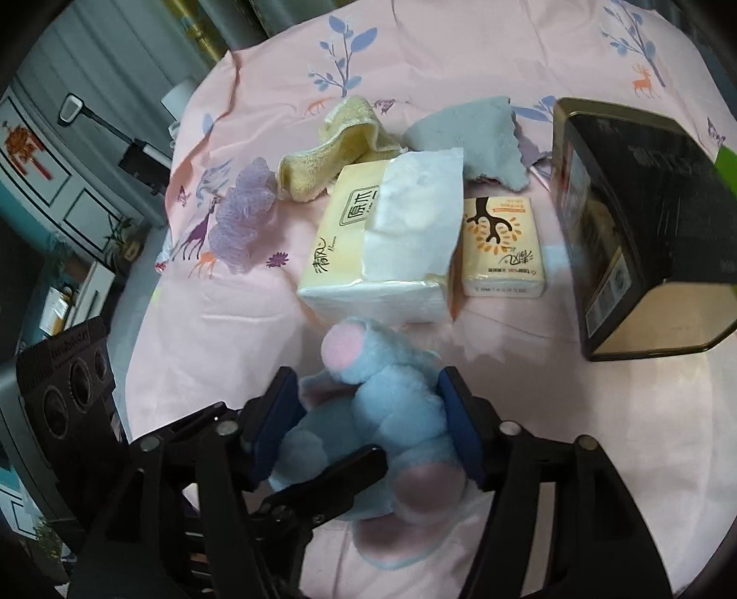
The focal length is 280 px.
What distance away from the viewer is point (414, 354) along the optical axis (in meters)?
0.120

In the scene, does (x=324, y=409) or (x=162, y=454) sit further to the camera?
(x=324, y=409)

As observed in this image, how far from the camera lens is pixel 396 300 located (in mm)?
157

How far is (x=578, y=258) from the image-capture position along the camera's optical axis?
0.455 ft

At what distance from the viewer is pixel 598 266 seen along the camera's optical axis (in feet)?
0.354

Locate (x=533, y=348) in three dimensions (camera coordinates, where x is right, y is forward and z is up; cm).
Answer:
(9.6, 14.5, -2.8)

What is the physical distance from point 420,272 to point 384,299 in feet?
0.096

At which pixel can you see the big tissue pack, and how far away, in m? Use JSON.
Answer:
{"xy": [383, 244], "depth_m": 0.153}

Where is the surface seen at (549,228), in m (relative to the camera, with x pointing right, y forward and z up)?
(0.134, 0.176, 0.054)

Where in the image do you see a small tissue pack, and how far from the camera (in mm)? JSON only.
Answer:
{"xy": [502, 244], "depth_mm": 157}

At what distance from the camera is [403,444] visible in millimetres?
90

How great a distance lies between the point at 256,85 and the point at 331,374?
667 mm

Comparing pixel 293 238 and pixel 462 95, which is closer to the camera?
pixel 293 238

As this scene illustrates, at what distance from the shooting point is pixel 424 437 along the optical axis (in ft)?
0.298

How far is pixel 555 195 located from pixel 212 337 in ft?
1.074

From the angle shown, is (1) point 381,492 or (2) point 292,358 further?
(2) point 292,358

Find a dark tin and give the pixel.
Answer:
[645, 231]

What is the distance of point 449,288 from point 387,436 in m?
0.085

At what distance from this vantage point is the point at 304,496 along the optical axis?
7.7 cm

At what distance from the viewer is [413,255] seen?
0.142 metres
